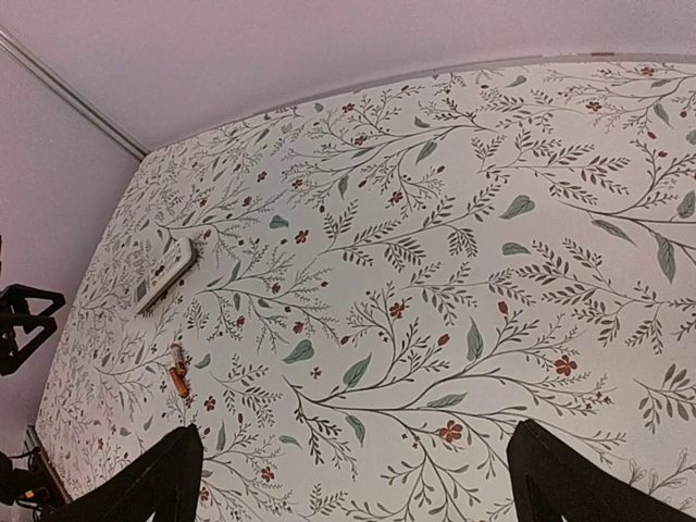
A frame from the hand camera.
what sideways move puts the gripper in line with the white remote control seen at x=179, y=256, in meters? 0.225 meters to the left to line up with the white remote control seen at x=179, y=256.
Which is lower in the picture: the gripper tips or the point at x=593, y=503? The point at x=593, y=503 is lower in the picture.
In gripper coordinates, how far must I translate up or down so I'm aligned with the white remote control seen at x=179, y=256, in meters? The gripper's vertical error to the white remote control seen at x=179, y=256, expressed in its own frame, is 0.101 meters down.
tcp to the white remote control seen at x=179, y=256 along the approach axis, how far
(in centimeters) Roughly 35.9 centimeters ahead of the tips.
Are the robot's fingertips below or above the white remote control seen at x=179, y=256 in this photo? In the photo, the robot's fingertips are below the white remote control seen at x=179, y=256.
